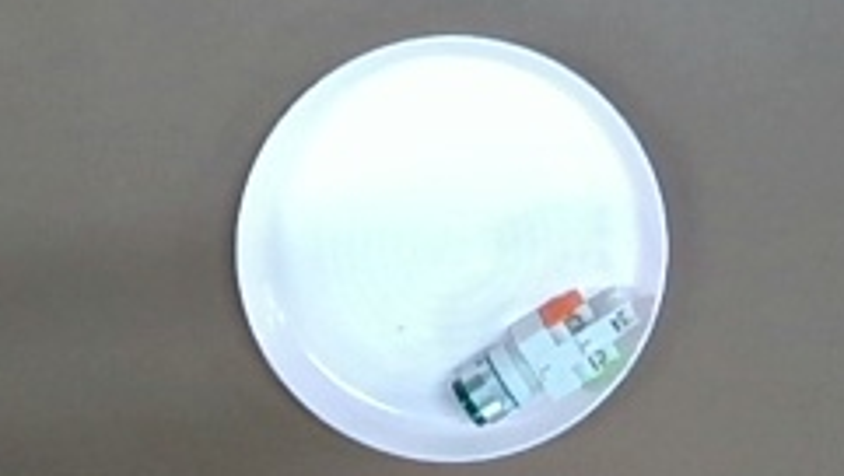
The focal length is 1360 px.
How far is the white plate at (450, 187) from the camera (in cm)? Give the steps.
True size ~ 18.3 cm
Edges: (301, 398), (600, 99)
Size in pixels = sqrt((600 - 301)**2 + (398 - 99)**2) = 423 px
Distance = focal length * true size / size in pixels = 1360 * 18.3 / 423 = 58.8 cm
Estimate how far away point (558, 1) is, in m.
0.583
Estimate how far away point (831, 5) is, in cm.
57.9
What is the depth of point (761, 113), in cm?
58.6
